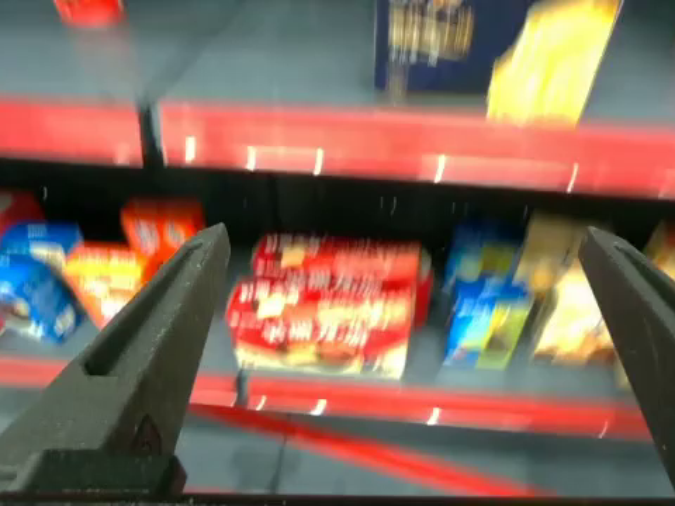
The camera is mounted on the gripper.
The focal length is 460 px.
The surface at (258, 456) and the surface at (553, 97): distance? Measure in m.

about 0.883 m

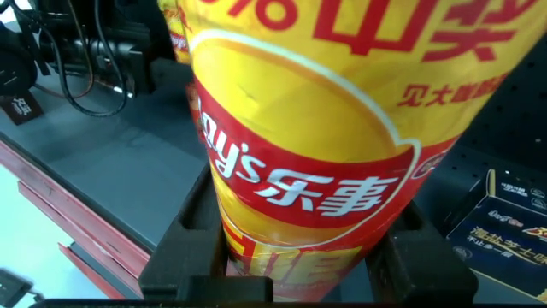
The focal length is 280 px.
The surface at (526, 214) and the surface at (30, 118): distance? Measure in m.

about 0.672 m

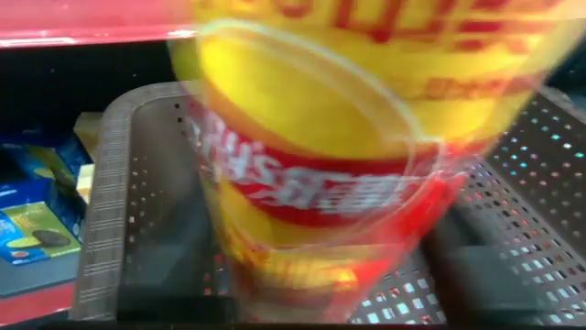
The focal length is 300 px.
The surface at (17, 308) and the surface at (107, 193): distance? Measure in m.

about 0.456 m

